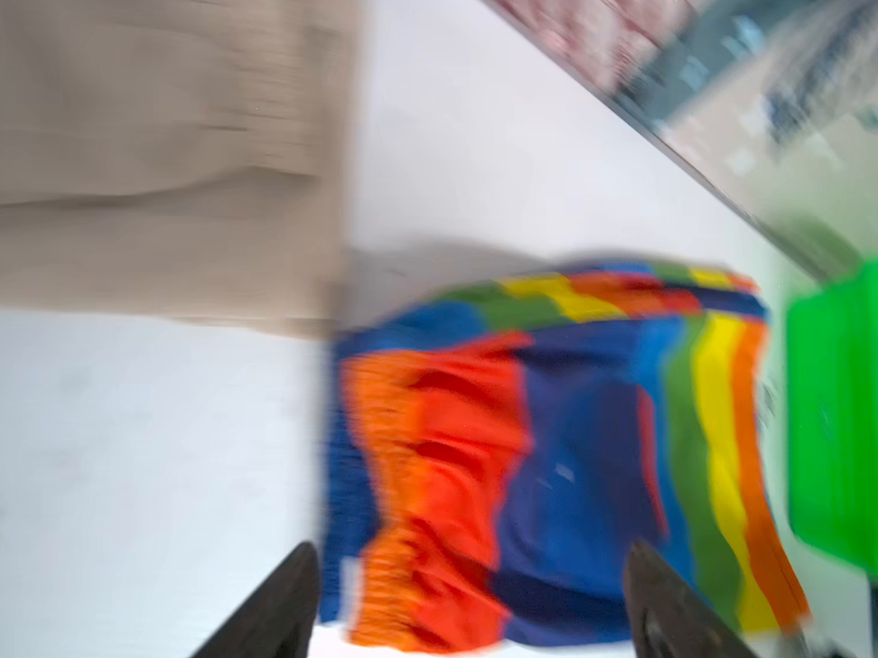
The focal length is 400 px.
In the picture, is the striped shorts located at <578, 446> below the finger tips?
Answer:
no
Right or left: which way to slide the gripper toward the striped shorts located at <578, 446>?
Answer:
right
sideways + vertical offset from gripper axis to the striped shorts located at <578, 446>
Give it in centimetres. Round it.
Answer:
8 cm right, 11 cm down
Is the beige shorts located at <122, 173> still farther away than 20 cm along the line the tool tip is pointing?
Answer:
no
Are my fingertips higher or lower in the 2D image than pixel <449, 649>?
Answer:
higher
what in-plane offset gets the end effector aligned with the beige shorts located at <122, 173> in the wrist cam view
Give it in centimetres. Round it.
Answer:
16 cm left, 7 cm up
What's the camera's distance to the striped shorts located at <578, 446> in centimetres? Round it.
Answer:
approx. 29 cm
